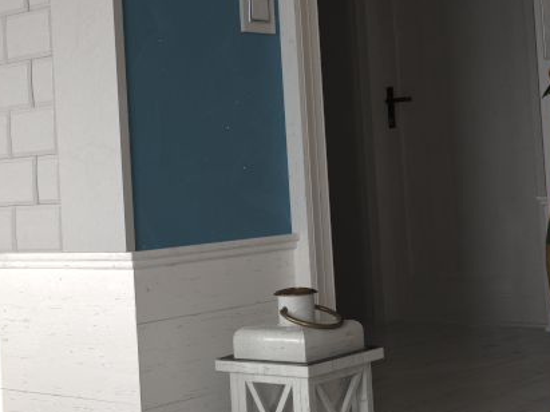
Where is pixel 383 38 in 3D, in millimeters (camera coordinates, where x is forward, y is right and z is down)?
(5927, 548, -848)

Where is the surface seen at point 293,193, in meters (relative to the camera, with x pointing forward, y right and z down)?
(3.15, 0.05, -0.03)

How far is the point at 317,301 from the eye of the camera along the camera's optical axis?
3148mm

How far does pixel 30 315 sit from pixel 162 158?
1.82ft

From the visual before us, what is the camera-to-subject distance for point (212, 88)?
295cm

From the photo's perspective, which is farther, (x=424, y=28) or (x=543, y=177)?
(x=424, y=28)

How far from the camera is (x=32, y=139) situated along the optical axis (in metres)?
2.94

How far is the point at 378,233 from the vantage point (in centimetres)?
594

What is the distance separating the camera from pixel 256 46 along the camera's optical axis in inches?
121

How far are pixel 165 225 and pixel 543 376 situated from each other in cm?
186

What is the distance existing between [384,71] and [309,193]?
2910mm

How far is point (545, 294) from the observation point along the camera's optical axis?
533cm

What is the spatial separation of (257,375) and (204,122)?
631 mm

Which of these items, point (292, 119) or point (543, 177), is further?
point (543, 177)

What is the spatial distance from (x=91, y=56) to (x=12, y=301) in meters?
0.70

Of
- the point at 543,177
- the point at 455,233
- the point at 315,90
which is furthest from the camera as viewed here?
the point at 455,233

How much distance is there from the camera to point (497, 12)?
549 centimetres

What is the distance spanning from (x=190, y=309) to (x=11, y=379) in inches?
21.6

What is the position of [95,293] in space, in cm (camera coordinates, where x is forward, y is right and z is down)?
(284, -42, 21)

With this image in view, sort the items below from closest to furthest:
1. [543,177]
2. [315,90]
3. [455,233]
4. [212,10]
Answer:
[212,10]
[315,90]
[543,177]
[455,233]

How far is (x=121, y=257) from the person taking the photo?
274 centimetres

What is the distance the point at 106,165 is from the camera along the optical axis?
9.04ft

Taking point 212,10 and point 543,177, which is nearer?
point 212,10
